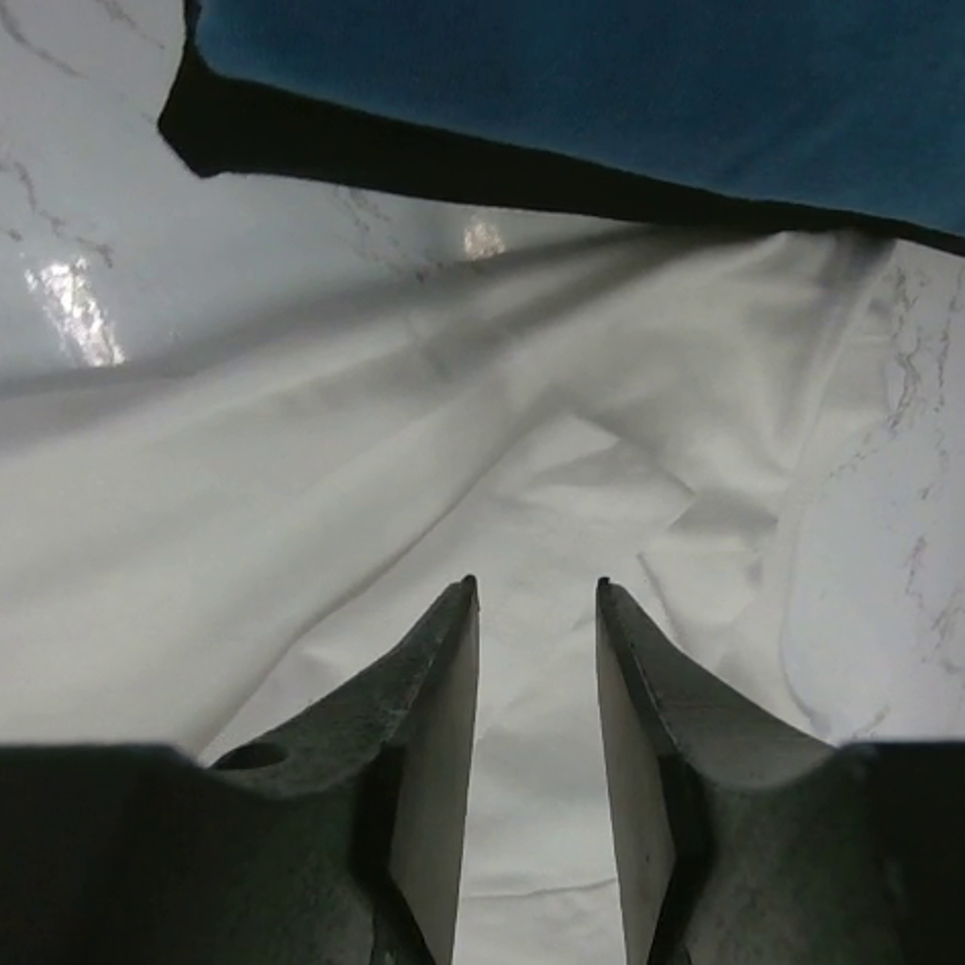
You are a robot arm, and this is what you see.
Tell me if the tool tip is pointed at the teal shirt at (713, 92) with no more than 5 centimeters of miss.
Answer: nope
